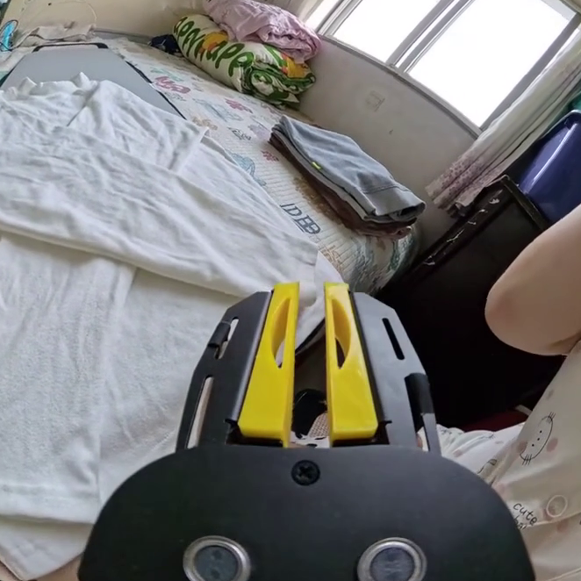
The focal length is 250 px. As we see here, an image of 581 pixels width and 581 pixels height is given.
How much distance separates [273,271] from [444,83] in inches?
82.31

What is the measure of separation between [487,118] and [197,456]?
7.069 feet

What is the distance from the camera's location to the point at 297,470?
0.161ft

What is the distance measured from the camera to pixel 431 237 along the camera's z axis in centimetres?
137.3

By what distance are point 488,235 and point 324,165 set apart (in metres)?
0.619

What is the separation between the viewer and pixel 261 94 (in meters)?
1.405

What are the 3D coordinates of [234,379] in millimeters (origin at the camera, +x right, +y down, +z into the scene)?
(-18, 29, 76)

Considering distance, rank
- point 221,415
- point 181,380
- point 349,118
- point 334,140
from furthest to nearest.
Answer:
point 349,118, point 334,140, point 181,380, point 221,415

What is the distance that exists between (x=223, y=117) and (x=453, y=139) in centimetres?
138.9

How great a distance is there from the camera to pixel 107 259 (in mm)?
230

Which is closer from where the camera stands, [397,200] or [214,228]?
[214,228]

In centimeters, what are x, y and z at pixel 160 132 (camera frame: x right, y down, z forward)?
(-28.4, -32.7, 42.1)

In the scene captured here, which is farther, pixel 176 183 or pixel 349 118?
pixel 349 118

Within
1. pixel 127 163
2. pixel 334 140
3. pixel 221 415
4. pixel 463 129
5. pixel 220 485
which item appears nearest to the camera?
pixel 220 485

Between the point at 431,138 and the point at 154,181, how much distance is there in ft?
5.483

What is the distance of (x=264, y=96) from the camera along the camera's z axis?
4.718ft

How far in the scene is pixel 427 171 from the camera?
1335mm

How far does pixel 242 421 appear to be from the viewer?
65 mm

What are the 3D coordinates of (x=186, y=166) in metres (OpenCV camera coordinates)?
(-0.204, -0.234, 0.417)

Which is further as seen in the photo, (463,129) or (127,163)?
(463,129)

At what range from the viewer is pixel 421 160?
133.8cm

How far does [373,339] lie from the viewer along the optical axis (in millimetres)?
86

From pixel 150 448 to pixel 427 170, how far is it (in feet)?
5.878
